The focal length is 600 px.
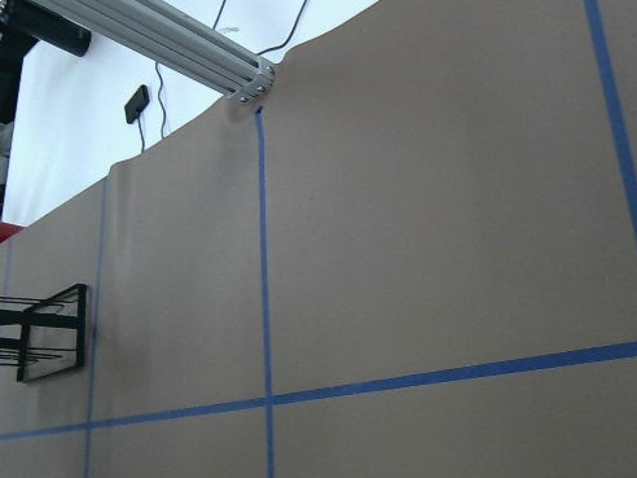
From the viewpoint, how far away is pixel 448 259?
49.9cm

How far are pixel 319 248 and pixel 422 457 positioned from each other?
0.737 ft

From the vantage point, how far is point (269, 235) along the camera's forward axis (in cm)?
65.1

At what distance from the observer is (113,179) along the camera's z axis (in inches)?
35.68

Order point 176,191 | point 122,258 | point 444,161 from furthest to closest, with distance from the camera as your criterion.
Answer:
point 122,258 > point 176,191 > point 444,161

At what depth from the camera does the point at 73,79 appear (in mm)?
1494

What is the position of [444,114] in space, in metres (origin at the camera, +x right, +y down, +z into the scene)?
(0.113, -0.111, 0.532)

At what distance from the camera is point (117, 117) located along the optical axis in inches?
51.06

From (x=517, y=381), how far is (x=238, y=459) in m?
0.311

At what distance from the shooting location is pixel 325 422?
0.547 meters

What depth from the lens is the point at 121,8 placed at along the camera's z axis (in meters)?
0.612

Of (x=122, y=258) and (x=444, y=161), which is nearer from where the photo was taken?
(x=444, y=161)

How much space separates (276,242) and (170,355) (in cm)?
20.5

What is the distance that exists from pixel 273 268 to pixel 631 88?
1.228 feet

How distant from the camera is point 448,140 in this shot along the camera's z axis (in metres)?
0.524

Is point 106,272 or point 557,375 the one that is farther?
point 106,272

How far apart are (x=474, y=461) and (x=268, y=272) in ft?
0.956

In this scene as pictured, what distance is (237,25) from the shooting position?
1032 mm

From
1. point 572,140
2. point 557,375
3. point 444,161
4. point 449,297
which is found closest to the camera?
point 557,375

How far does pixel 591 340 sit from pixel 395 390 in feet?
0.555

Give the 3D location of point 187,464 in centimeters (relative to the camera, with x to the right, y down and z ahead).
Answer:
(-14.4, 24.8, 66.1)

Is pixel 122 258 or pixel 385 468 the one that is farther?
pixel 122 258

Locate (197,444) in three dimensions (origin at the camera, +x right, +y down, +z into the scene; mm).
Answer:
(-132, 225, 657)
